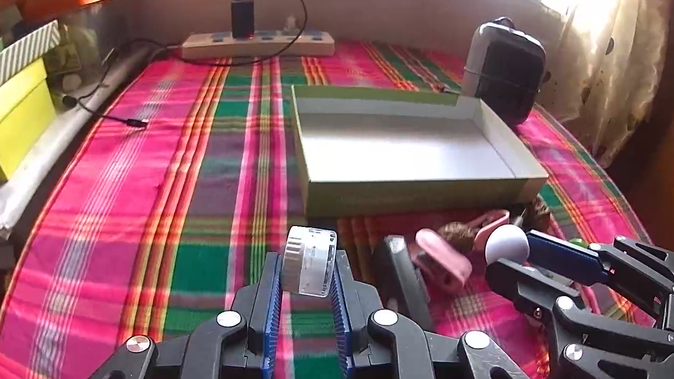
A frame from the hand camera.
Using a depth slice that isolates whichever of the white lid and the power strip is nearer, would the slice contain the power strip?
Answer:
No
Which is safer from a crop that removes the top part of the photo, the white lid or the power strip?
Answer:
The white lid
Suppose a radar at the camera lens pinged once. Would the echo off the white lid arrive before the echo off the power strip?
Answer:
Yes
